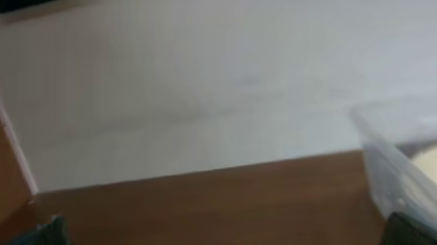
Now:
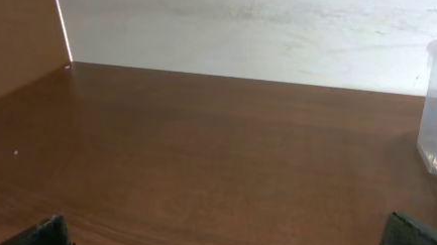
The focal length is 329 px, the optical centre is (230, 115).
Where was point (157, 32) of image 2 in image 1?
[118, 147]
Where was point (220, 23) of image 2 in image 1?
[174, 126]
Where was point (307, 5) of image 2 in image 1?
[245, 95]
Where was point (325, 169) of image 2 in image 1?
[295, 244]
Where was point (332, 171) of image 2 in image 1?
[302, 244]
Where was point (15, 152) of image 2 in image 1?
out of view
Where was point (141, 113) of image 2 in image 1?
[115, 231]
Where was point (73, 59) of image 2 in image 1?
[37, 192]
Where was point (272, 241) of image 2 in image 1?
out of view
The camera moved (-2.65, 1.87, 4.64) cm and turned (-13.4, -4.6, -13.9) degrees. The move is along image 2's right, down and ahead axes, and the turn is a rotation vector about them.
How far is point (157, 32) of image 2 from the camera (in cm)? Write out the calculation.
Same point in image 1: (118, 147)
Lens distortion: small
Without the rotation = (118, 147) rotated by (13.4, 4.6, 13.9) degrees = (150, 46)
Disparity in y = 46 − 32 = 14 px
Pixels from centre = 46 − 115 = -69 px
Depth = (focal length × move down − pixels from centre × move ahead) / disparity = (329 × 1.87 − (-69) × 4.64) / 14 = (615.23 − (-320.16)) / 14 = 935.39 / 14 = 66.8 cm
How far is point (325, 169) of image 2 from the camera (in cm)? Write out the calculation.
Same point in image 1: (295, 244)
Lens distortion: small
Without the rotation = (295, 244) rotated by (13.4, 4.6, 13.9) degrees = (295, 177)
Disparity in x = 295 − 325 = -30 px
Pixels from centre = 295 − 230 = 65 px
Depth = (focal length × move right − pixels from centre × move ahead) / disparity = (329 × (-2.65) − 65 × 4.64) / (-30) = (-871.85 − 301.6) / (-30) = -1173.45 / (-30) = 39.1 cm
